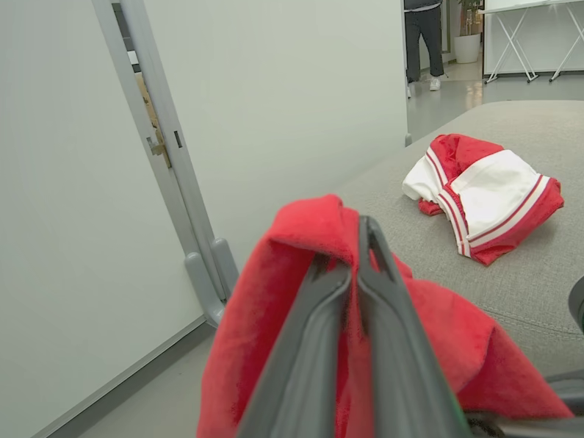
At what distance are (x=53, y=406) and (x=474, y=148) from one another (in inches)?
33.25

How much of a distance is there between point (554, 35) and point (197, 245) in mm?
3781

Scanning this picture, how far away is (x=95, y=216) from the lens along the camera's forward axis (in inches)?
27.31

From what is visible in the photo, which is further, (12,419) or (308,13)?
(308,13)

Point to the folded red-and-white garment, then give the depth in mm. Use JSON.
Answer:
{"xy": [485, 200], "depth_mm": 429}

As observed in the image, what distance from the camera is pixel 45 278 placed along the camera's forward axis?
65.5cm

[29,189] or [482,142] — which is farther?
[29,189]

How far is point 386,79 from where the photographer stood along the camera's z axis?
125.0 cm

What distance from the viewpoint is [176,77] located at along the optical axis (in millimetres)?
746

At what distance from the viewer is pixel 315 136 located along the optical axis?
1047 mm

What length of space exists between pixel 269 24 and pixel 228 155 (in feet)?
1.108

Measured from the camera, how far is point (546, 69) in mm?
3115

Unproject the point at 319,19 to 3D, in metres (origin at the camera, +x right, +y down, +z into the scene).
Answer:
(0.075, -0.557, 0.980)

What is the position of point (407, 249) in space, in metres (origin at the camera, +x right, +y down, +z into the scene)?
(0.158, 0.042, 0.479)

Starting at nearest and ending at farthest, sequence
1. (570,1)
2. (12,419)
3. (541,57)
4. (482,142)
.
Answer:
(482,142) → (12,419) → (570,1) → (541,57)

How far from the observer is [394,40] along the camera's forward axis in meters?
1.248

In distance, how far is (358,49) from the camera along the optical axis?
1.120 meters

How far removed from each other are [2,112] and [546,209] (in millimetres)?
771
